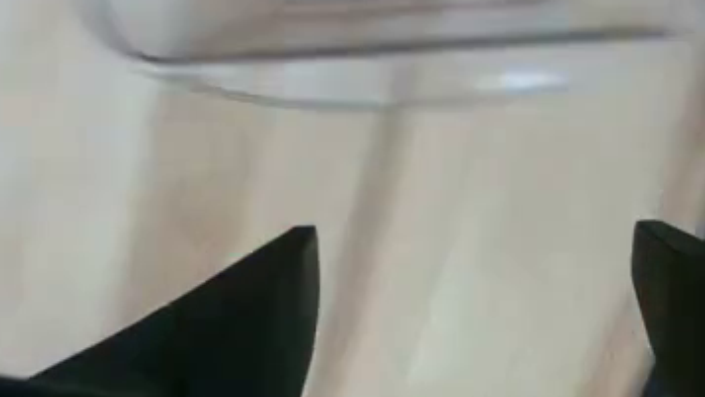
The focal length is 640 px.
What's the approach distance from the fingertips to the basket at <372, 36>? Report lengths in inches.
6.3 in
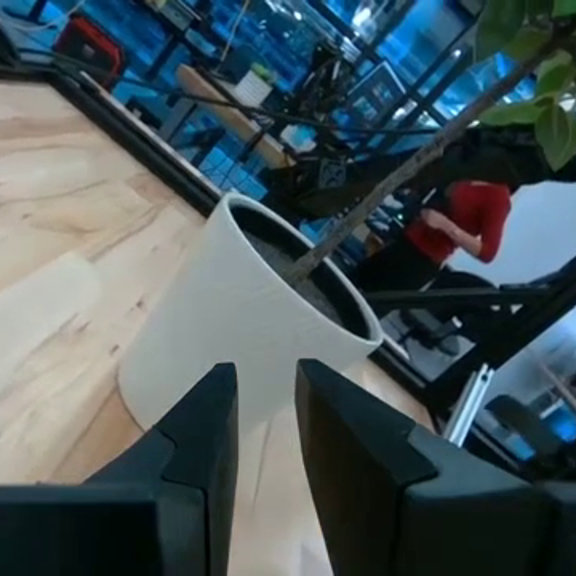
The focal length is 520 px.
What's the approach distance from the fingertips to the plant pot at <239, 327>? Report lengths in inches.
6.3 in
